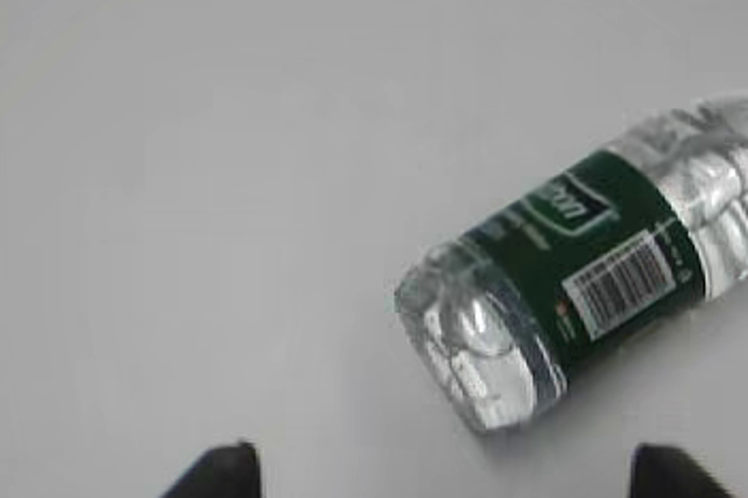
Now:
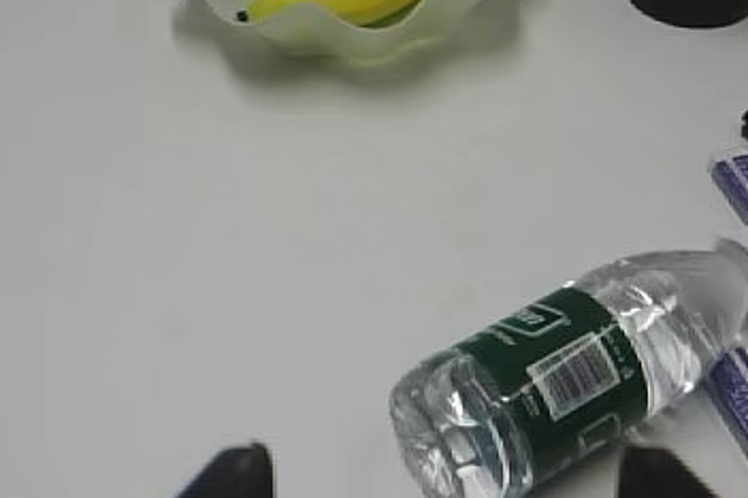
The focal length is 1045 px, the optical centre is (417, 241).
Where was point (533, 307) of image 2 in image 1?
[571, 184]
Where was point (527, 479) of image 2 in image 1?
[560, 391]
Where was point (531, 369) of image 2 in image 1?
[568, 282]
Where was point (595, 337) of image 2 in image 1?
[649, 236]
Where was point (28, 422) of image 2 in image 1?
out of view
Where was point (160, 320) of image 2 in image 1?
[125, 159]
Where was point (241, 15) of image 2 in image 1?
out of view
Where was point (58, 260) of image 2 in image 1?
out of view
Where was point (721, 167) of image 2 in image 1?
out of view
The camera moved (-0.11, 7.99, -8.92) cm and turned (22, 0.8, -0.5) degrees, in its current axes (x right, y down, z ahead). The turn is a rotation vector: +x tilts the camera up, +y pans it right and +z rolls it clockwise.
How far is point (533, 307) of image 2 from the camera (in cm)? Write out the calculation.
Same point in image 1: (571, 184)
Lens distortion: small
Without the rotation = (571, 184) rotated by (-22, -0.8, 0.5) degrees = (563, 599)
Shift in y = 599 − 307 = 292 px
Pixels from centre = 599 − 241 = 358 px
Depth = (focal length × move down − pixels from centre × move ahead) ÷ shift = (1045 × 7.99 − 358 × (-8.92)) ÷ 292 = (8349.55 − (-3193.36)) ÷ 292 = 11542.91 ÷ 292 = 39.5 cm
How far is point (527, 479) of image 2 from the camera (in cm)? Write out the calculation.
Same point in image 1: (560, 391)
Lens distortion: small
Without the rotation = (560, 391) rotated by (-22, -0.8, 0.5) degrees = (561, 849)
Shift in y = 849 − 479 = 370 px
Pixels from centre = 849 − 241 = 608 px
Depth = (focal length × move down − pixels from centre × move ahead) ÷ shift = (1045 × 7.99 − 608 × (-8.92)) ÷ 370 = (8349.55 − (-5423.36)) ÷ 370 = 13772.91 ÷ 370 = 37.2 cm
